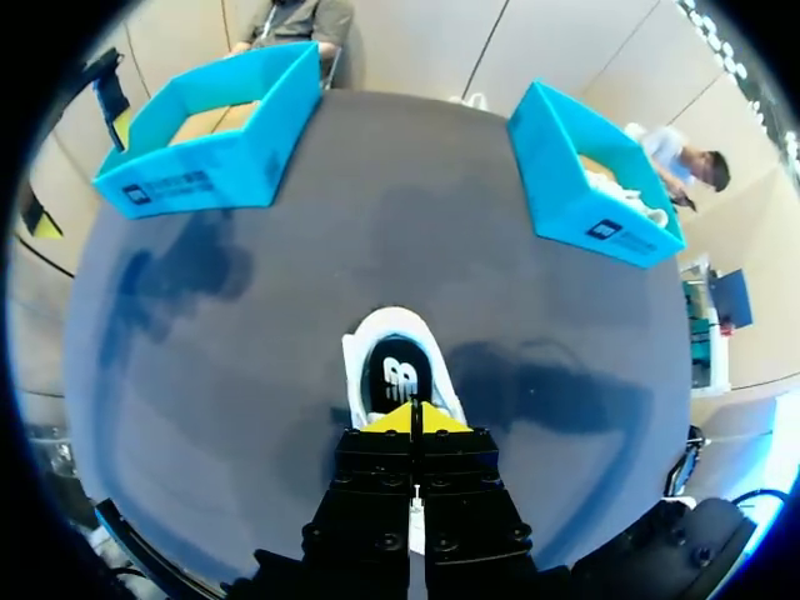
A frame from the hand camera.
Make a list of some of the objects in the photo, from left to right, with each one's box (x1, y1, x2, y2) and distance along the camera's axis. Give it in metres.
- white shoe: [342, 306, 468, 429]; 0.220 m
- blue box: [508, 81, 685, 268]; 0.320 m

